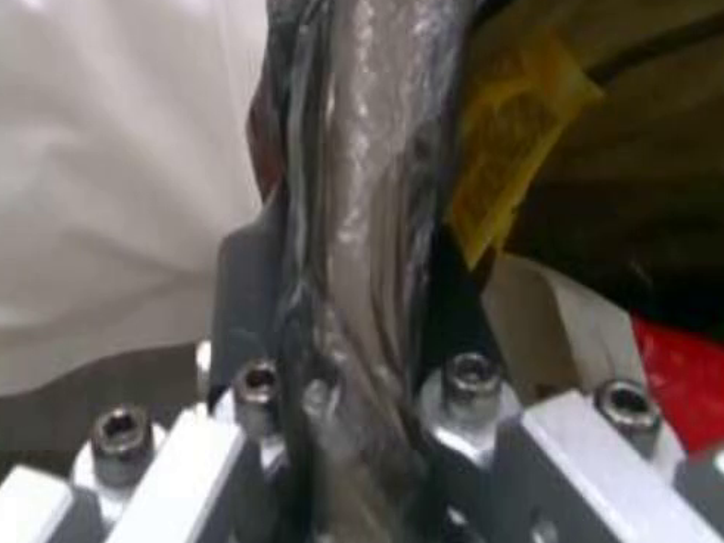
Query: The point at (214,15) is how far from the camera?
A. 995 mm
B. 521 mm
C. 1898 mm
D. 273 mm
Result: D
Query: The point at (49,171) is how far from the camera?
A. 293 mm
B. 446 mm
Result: A
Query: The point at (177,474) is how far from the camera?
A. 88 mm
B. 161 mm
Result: A
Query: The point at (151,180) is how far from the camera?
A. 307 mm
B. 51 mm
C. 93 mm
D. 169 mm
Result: A
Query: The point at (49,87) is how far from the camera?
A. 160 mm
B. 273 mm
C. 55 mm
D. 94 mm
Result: B
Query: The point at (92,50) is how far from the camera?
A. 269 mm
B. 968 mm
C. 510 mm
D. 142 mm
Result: A
